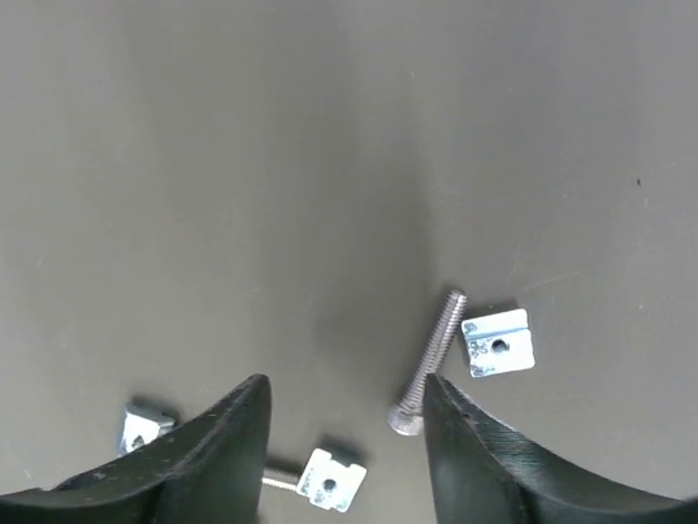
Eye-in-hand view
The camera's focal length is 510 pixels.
If the gripper fingers can only open to 3 cm, is the small square nut near <498, 338> too wide to fit between them? Return a boolean.
false

Please say which way the small square nut near <498, 338> must be moved horizontally for it to be centred in this photo.
left

What is the camera-frame offset (left/right, up/down, forward/back) of the small square nut near <498, 338> relative to the silver screw near <406, 415>? In cm, please. Roughly is fine.
right by 3 / up by 3 / back by 2

